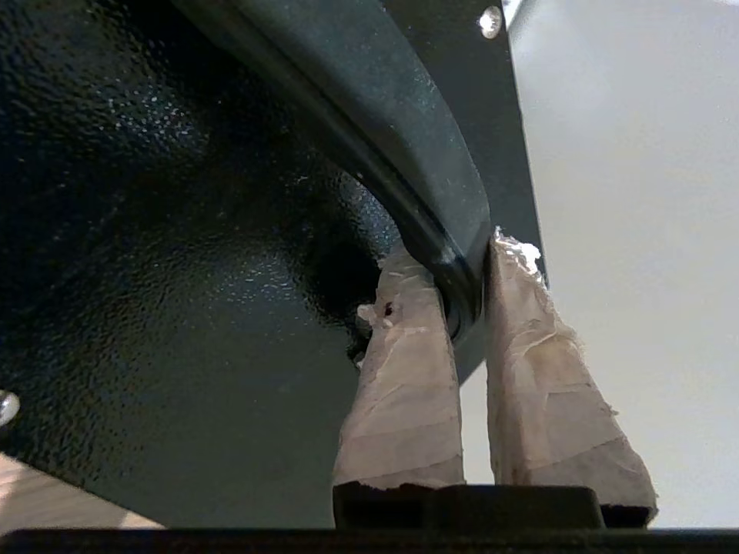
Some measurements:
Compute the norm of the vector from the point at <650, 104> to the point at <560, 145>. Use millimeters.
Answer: around 79 millimeters
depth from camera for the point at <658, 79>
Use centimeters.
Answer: around 39.4 centimeters
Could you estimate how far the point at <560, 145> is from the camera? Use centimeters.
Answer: around 41.8 centimeters
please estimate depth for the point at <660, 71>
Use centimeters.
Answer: around 39.4 centimeters
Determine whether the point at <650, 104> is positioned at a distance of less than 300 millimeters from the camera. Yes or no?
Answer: no
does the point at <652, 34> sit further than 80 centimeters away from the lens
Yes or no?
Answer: no
